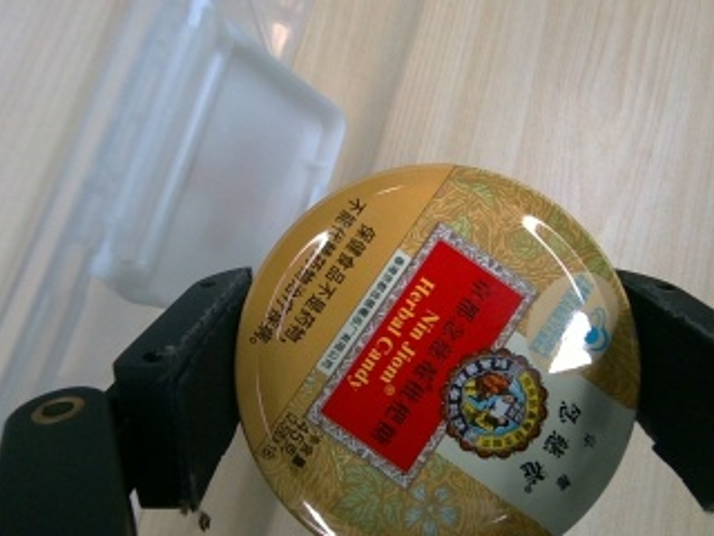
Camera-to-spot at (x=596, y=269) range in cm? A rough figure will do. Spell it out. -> eight centimetres
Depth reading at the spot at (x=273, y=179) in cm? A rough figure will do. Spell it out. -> fourteen centimetres
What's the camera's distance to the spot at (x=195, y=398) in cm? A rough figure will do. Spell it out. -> seven centimetres
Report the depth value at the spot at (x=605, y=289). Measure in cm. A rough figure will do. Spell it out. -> eight centimetres
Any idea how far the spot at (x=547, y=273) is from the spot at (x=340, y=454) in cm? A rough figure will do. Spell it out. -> four centimetres
